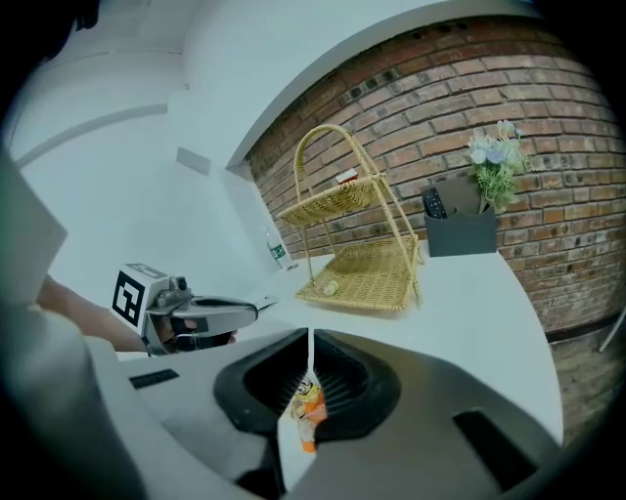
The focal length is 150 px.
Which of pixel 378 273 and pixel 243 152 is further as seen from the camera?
pixel 243 152

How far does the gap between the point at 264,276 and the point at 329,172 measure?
688mm

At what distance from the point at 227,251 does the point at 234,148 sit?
55.5cm

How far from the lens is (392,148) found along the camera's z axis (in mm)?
408

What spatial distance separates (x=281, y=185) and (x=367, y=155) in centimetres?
63.5

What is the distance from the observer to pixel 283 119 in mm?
552

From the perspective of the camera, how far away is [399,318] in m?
0.210

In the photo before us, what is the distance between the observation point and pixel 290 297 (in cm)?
43.6

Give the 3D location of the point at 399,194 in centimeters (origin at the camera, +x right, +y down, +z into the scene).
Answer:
(31.0, -22.0, 47.0)

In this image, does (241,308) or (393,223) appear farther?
(393,223)

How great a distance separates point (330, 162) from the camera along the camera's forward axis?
0.555 meters

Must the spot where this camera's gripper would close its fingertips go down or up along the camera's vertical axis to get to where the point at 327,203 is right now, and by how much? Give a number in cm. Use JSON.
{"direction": "up", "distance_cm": 12.4}

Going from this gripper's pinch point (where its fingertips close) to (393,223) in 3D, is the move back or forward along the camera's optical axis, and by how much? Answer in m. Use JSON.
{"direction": "forward", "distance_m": 0.089}

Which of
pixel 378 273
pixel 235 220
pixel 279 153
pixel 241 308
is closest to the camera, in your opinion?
pixel 241 308

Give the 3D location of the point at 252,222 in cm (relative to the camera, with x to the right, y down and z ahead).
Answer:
(-37.0, -20.3, 85.1)

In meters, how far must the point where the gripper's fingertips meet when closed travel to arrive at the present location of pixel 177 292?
0.188

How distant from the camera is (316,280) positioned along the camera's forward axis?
1.159ft

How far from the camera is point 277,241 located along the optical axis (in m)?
0.695

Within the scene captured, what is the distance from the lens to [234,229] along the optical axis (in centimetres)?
79.0

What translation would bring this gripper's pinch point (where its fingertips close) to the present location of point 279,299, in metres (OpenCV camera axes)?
(-0.102, 0.086, 0.345)

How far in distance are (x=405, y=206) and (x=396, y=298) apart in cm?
41.1

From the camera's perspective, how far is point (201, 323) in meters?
0.139

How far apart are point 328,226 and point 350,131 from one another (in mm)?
419

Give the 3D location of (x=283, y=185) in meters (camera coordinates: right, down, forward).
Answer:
(-0.164, -0.379, 0.742)

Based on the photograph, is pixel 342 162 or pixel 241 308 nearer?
pixel 241 308

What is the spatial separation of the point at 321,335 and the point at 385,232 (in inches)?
22.42

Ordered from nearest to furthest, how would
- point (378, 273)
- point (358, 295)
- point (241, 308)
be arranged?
point (241, 308), point (358, 295), point (378, 273)
